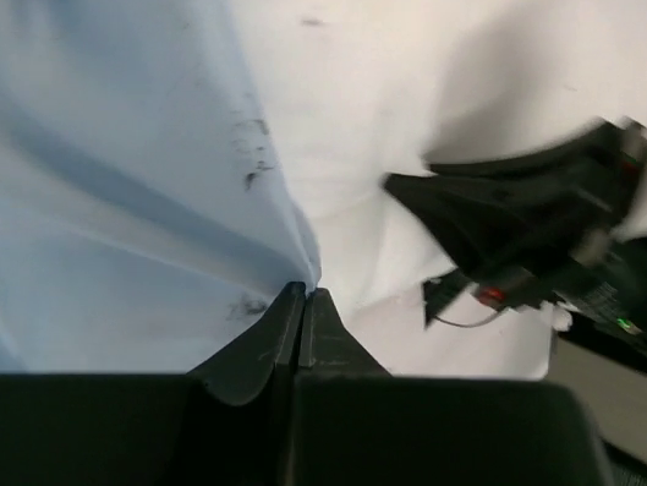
what depth is pixel x=18, y=218 at
Approximately 216 mm.
what depth is pixel x=327, y=156 at
Approximately 273 mm.
what depth is pixel x=520, y=247 at
Approximately 236 mm.
what depth is pixel x=42, y=360 at
Approximately 245 mm.
what depth is pixel x=458, y=218 at
Approximately 265 mm.
what depth is pixel x=405, y=149 at
Approximately 301 mm.
depth from camera for pixel x=566, y=249
Approximately 217 mm.
